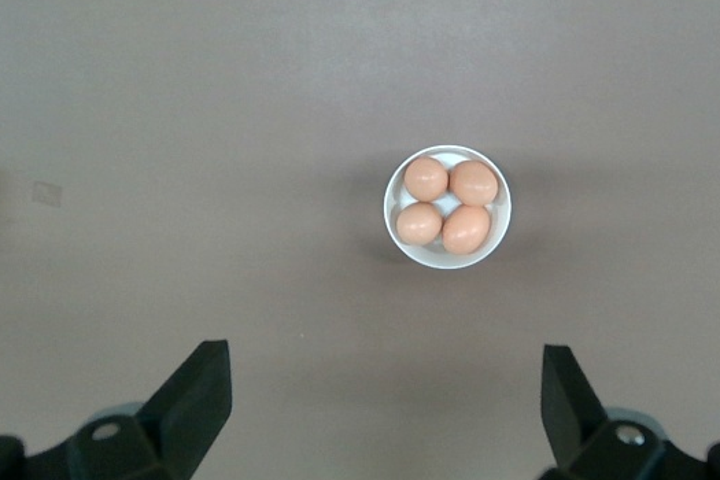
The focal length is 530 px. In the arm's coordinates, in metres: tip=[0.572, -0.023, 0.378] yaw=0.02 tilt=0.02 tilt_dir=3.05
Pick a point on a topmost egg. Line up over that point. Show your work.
Topmost egg: pixel (427, 177)
Spot straight below the gripper: (416, 186)
Error right in the image: about 0.009 m
Error up in the image: about 0.008 m
Image right, in the arm's axes = (cos(yaw), sin(yaw)) = (cos(0.02), sin(0.02)) = (1.000, 0.020)
Image up, in the arm's axes = (-sin(yaw), cos(yaw)) = (-0.020, 1.000)
Move = error right * image right + error up * image up = 0.009 * (1.000, 0.020) + 0.008 * (-0.020, 1.000) = (0.009, 0.008) m
New position = tip + move = (0.572, -0.023) + (0.009, 0.008) = (0.581, -0.015) m
Distance to move = sqrt(0.009^2 + 0.008^2) = 0.012 m
Lined up before moving (within 0.02 m)? 0.012 < 0.02, so yes
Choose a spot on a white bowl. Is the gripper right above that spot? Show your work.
White bowl: pixel (429, 255)
Spot straight below the gripper: (416, 186)
Error right in the image: about 0.011 m
Error up in the image: about -0.071 m
Image right, in the arm's axes = (cos(yaw), sin(yaw)) = (cos(0.02), sin(0.02)) = (1.000, 0.020)
Image up, in the arm's axes = (-sin(yaw), cos(yaw)) = (-0.020, 1.000)
Move = error right * image right + error up * image up = 0.011 * (1.000, 0.020) + (-0.071) * (-0.020, 1.000) = (0.012, -0.071) m
New position = tip + move = (0.572, -0.023) + (0.012, -0.071) = (0.584, -0.094) m
Distance to move = sqrt(0.012^2 + (-0.071)^2) = 0.072 m
Lined up (within 0.02 m)? 0.072 >= 0.02, so no
